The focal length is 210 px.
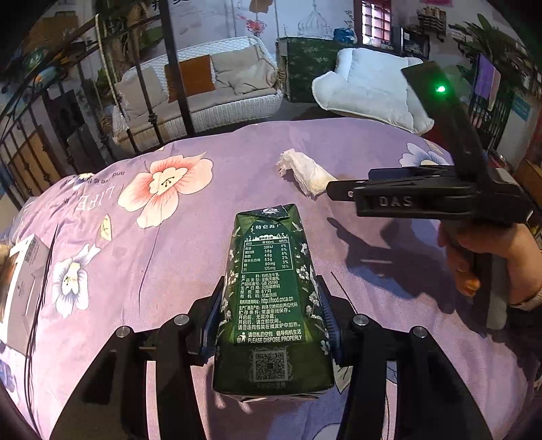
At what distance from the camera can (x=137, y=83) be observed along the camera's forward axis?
1022 millimetres

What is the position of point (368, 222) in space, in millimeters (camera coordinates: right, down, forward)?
(114, -6, 228)

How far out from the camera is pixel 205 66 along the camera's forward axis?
3.805ft

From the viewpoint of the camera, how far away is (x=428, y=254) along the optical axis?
0.626 ft

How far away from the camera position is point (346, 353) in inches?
2.44

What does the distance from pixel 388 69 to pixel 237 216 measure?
1929mm

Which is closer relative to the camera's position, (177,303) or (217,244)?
(177,303)

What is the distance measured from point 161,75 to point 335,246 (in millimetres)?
1761

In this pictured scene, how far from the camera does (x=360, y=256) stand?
20.0 cm

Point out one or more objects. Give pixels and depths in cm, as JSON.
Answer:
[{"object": "purple flowered tablecloth", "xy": [189, 257], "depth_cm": 20.5}, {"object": "dark green milk carton", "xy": [271, 287], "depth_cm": 9.1}, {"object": "tissue", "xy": [304, 170], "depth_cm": 24.6}]

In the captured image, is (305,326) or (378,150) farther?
(378,150)

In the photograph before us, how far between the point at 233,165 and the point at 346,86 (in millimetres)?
1333

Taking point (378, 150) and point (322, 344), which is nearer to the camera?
point (322, 344)

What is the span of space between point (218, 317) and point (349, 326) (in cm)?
5.7

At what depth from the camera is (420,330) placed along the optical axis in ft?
0.199

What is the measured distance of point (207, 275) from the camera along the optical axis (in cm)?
19.3

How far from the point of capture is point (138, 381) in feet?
0.156

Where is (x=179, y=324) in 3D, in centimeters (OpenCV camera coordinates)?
(-3.8, 3.9, 7.2)
